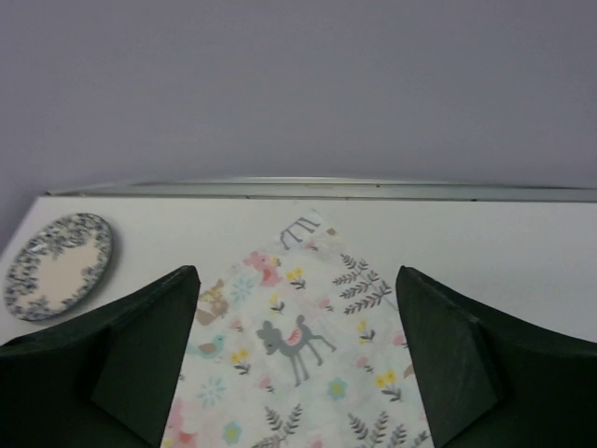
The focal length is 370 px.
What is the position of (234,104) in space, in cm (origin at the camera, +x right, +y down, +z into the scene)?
(-8.8, -17.2, 53.4)

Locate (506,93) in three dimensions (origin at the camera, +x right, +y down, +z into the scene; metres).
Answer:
(0.256, -0.157, 0.442)

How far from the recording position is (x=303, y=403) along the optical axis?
0.462 meters

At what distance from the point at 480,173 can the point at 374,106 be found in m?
0.212

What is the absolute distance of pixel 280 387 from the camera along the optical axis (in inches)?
18.82

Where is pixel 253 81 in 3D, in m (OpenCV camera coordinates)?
(-0.056, -0.189, 0.492)

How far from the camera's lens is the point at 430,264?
52.5 centimetres

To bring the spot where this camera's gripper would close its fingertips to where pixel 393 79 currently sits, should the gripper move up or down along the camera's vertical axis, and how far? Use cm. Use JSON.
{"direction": "up", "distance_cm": 19.8}

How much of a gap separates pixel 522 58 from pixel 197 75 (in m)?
0.398

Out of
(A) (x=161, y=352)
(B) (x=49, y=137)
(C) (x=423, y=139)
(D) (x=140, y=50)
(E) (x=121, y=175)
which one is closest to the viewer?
(A) (x=161, y=352)

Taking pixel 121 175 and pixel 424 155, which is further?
pixel 121 175

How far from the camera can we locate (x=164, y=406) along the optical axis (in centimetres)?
11.4

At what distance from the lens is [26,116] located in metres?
0.641

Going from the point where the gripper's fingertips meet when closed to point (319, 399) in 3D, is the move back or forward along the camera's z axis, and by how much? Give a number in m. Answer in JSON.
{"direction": "forward", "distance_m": 0.311}

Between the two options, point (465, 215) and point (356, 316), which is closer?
point (356, 316)

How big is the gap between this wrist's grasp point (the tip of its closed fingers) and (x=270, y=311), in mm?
408

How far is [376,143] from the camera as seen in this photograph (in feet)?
1.821

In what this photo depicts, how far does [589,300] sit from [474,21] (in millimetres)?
362

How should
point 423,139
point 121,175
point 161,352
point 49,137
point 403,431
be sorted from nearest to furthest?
point 161,352 → point 403,431 → point 423,139 → point 49,137 → point 121,175

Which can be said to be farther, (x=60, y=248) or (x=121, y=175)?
(x=121, y=175)

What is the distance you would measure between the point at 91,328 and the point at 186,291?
51 millimetres

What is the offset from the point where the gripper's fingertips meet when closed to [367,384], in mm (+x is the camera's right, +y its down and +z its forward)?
(90, 181, 308)

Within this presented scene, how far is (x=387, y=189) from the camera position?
0.619m

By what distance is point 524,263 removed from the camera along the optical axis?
494 mm

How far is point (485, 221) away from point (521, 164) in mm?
100

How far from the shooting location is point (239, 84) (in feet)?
1.639

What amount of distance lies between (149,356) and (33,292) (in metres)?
0.713
